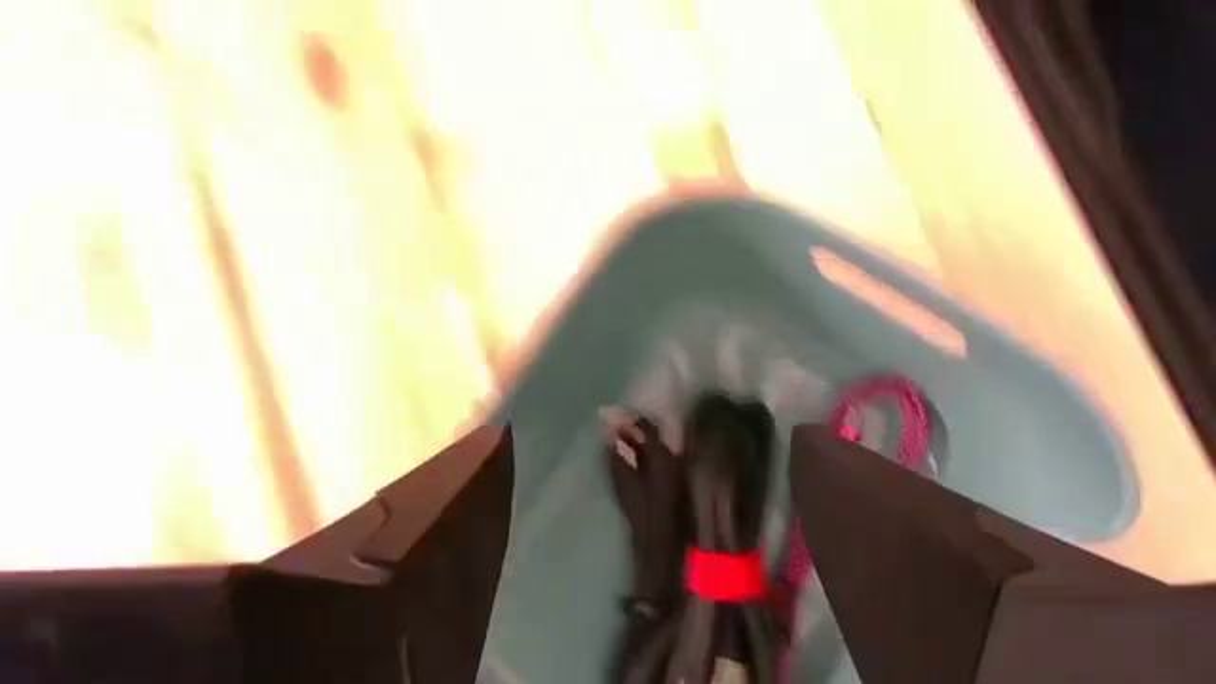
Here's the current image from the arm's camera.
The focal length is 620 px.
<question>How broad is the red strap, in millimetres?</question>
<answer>about 16mm</answer>
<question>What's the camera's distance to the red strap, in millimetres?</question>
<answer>about 205mm</answer>
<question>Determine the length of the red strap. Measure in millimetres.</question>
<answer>about 25mm</answer>
